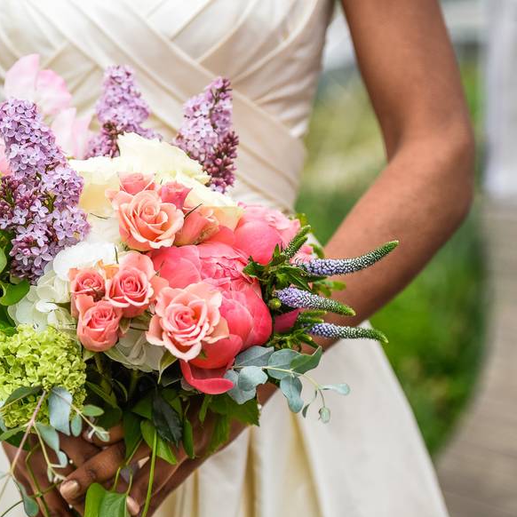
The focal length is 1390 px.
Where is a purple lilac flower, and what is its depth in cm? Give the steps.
Location: (35, 191)
Edges: (22, 100), (42, 273)
Size in pixels = √((42 - 22)² + (273 - 100)²) = 174 px
True size ≈ 12.5 cm
Distance from the camera = focal length × true size / size in pixels = 1390 × 12.5 / 174 = 99.9 cm
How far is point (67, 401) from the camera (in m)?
0.975
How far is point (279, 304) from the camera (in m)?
1.019
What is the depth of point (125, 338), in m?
1.011
